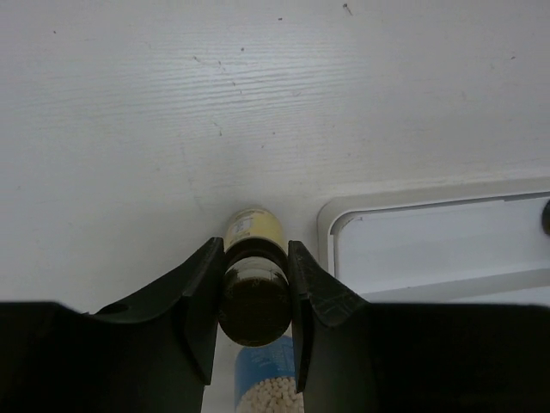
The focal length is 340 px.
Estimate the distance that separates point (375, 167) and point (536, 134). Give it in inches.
6.0 in.
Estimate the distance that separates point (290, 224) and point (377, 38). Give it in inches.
6.6 in.
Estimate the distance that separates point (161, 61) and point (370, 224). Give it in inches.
8.5 in.
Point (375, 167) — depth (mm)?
290 mm.
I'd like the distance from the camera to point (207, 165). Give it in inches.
10.9 in.
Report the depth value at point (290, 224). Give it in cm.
29.1 cm.
